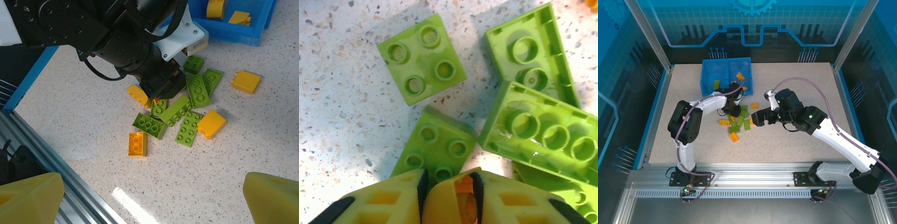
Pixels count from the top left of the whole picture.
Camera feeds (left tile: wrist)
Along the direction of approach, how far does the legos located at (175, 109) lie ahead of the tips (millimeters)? 246 mm
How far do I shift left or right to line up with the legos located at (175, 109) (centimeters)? right 5 cm
